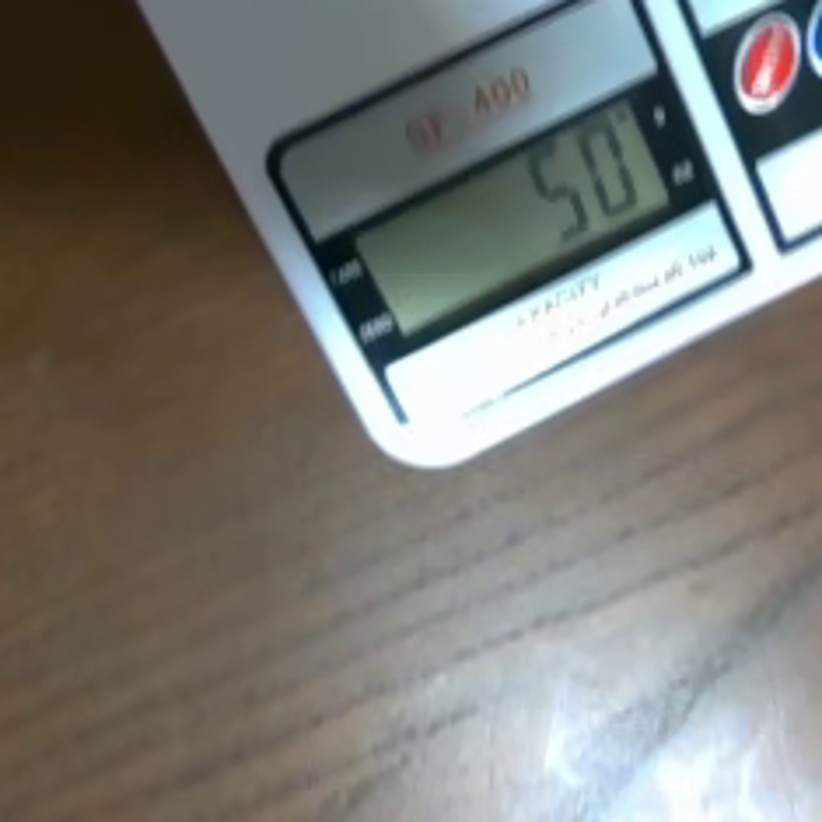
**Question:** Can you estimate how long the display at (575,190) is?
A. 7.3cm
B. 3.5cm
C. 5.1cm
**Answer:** C

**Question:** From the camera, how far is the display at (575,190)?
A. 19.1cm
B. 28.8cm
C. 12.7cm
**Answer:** A

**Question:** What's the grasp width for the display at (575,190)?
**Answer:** 1.8cm.

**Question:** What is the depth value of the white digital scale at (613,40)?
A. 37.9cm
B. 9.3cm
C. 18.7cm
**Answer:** C

